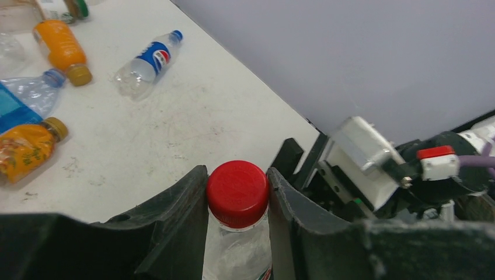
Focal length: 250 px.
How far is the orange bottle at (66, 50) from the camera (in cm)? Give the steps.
True size ≈ 6.1 cm
Endpoints: (49, 61), (79, 43)
Size in pixels = √((79 − 49)² + (61 − 43)²) = 35 px
Distance = focal length × true size / size in pixels = 250 × 6.1 / 35 = 43.6 cm
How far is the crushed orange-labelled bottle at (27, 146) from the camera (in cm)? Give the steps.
True size ≈ 6.4 cm
Endpoints: (14, 127), (39, 165)
Size in pixels = √((39 − 14)² + (165 − 127)²) = 45 px
Distance = focal length × true size / size in pixels = 250 × 6.4 / 45 = 35.6 cm
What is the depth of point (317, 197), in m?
0.255
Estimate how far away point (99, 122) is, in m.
0.479
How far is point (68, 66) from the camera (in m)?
0.466
